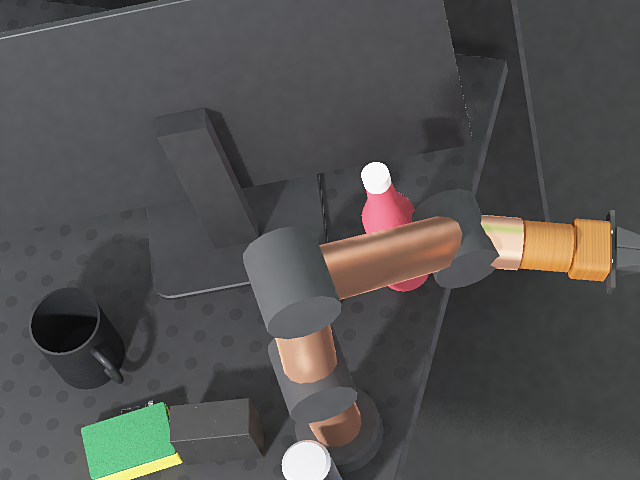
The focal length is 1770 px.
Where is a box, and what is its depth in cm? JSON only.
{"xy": [216, 431], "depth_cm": 197.2}
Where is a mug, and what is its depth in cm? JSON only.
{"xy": [69, 331], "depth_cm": 214.2}
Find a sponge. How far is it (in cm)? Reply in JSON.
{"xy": [130, 444], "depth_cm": 202.9}
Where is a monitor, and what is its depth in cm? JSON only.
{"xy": [217, 118], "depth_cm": 195.0}
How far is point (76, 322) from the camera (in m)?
2.135
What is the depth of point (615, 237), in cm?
193.4
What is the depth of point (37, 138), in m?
1.946
